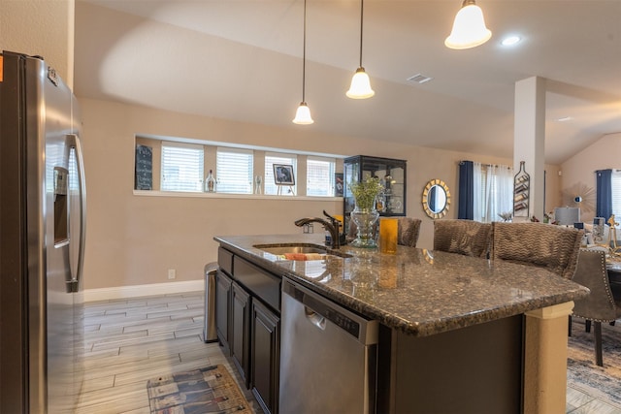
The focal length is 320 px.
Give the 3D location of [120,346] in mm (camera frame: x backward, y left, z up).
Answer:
(-2643, 1572, -1158)

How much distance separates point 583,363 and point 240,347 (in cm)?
260

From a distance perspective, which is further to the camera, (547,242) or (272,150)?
(272,150)

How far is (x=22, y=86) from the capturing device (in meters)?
1.13

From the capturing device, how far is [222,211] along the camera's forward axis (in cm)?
447

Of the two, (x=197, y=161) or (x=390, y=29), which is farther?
(x=197, y=161)

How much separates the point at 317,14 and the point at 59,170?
2.47 metres

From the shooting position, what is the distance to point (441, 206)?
648 centimetres

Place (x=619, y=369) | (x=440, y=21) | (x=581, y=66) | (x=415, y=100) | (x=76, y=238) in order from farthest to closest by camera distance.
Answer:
(x=415, y=100) → (x=581, y=66) → (x=440, y=21) → (x=619, y=369) → (x=76, y=238)

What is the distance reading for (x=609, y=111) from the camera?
563cm

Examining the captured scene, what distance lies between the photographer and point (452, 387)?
3.11 feet

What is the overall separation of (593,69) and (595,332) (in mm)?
3226

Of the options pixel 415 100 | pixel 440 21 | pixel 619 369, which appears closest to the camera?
pixel 619 369

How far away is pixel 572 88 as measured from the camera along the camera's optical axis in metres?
4.47

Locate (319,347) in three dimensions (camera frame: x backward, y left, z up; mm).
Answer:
(-1091, -32, -481)

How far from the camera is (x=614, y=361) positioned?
2.49 m

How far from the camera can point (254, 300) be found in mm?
1790

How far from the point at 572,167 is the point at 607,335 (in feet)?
22.6

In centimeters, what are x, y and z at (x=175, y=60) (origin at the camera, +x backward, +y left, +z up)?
(-336, 143, 155)

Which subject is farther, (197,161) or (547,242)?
(197,161)

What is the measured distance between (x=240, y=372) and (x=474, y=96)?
4.94m

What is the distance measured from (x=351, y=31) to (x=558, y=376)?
10.3 ft

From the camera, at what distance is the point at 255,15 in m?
2.89
